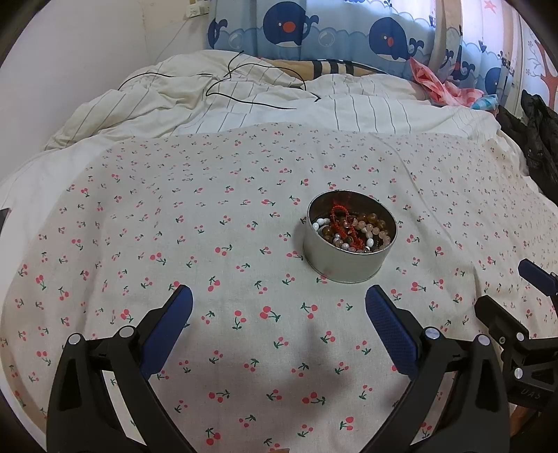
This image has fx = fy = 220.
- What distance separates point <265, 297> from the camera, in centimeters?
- Approximately 19.5 cm.
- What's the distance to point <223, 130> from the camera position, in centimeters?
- Estimated at 46.6 cm.
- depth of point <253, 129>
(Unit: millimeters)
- Depth: 440 mm.
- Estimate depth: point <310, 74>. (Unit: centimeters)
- About 70.7 cm.
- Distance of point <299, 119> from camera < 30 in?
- yep
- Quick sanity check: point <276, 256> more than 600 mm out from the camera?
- nope
